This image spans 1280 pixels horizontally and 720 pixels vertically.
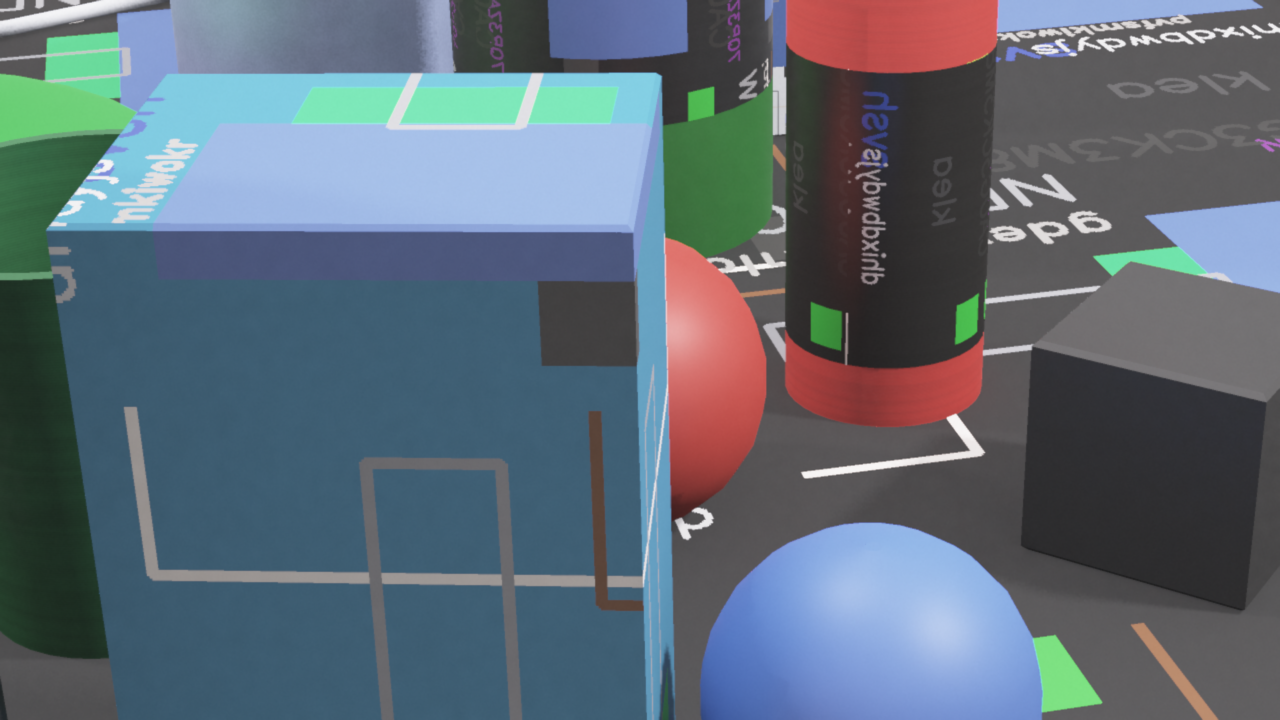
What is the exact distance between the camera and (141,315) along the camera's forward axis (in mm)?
324

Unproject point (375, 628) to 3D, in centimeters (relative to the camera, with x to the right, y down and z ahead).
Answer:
(-3.9, 4.0, 34.5)

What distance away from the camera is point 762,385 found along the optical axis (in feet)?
1.57

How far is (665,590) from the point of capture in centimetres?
39.3

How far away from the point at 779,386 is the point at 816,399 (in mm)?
17

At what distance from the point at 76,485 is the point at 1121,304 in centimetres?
21.2

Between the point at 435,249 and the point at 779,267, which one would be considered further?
the point at 779,267

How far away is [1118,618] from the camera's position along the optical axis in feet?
1.50

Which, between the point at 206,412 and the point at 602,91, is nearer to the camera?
the point at 206,412

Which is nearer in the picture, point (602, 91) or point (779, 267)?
point (602, 91)

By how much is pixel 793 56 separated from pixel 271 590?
215mm

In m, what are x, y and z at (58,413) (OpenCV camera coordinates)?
(-0.106, 0.010, 0.421)

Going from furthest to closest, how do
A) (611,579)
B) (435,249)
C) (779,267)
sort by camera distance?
(779,267) > (611,579) > (435,249)

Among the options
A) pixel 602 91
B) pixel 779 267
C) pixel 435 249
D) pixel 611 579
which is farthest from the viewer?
pixel 779 267

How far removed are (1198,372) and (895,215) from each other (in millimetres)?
89

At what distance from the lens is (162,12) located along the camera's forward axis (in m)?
0.84

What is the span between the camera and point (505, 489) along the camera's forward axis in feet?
1.09

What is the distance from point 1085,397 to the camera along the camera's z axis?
45.8cm

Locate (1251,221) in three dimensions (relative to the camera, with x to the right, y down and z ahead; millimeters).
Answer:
(169, -38, 637)

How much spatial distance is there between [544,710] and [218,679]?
5.0cm

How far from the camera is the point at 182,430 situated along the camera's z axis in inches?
13.07

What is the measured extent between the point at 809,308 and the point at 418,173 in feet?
0.69

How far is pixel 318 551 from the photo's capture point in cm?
33.9
